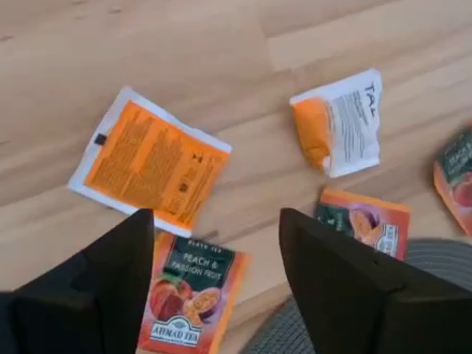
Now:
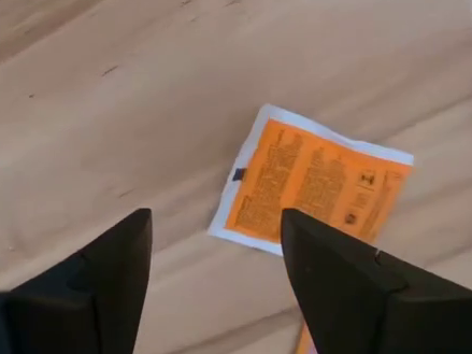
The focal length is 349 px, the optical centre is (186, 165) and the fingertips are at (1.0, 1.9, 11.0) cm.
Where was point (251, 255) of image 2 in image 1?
[104, 212]
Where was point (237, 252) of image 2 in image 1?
[92, 208]
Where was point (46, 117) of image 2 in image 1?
out of view
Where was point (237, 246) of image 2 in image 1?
[92, 203]
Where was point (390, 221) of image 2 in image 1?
[212, 193]
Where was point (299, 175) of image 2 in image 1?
[147, 147]
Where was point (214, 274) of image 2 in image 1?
[68, 226]
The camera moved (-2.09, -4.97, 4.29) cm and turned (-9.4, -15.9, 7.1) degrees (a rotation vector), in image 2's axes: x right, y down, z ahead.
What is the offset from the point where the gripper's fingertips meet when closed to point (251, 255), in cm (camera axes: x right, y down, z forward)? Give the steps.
Match in image 1: (104, 212)
Lens distortion: small
Without the rotation = (104, 212) rotated by (9.4, 15.9, -7.1) degrees = (205, 157)
Shift in y = 157 - 255 = -98 px
Pixels from centre = 157 - 165 = -8 px
Depth = (focal length * move down - pixels from centre * move ahead) / shift = (349 * (-4.97) - (-8) * 4.29) / (-98) = (-1734.53 - (-34.32)) / (-98) = -1700.21 / (-98) = 17.3 cm
Right of the camera = (x - centre x) * depth / focal length = (251 - 186) * 17.3 / 349 = 3.2 cm
Down from the camera = (y - centre y) * depth / focal length = (255 - 165) * 17.3 / 349 = 4.5 cm
From the fingertips = (right, down, depth) - fingertips = (3.2, 4.5, 17.3) - (1.0, 1.9, 11.0) = (2.2, 2.6, 6.3) cm
Would closing now pinch that exact spot? no
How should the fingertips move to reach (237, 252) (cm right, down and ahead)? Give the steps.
Match in image 1: (92, 208)
Lens distortion: small
Without the rotation = (92, 208) rotated by (9.4, 15.9, -7.1) degrees = (194, 155)
Shift in y = 155 - 252 = -97 px
Pixels from centre = 155 - 165 = -10 px
Depth = (focal length * move down - pixels from centre * move ahead) / shift = (349 * (-4.97) - (-10) * 4.29) / (-97) = (-1734.53 - (-42.9)) / (-97) = -1691.63 / (-97) = 17.4 cm
Right of the camera = (x - centre x) * depth / focal length = (237 - 186) * 17.4 / 349 = 2.5 cm
Down from the camera = (y - centre y) * depth / focal length = (252 - 165) * 17.4 / 349 = 4.3 cm
From the fingertips = (right, down, depth) - fingertips = (2.5, 4.3, 17.4) - (1.0, 1.9, 11.0) = (1.5, 2.4, 6.4) cm
Would closing now pinch that exact spot? no
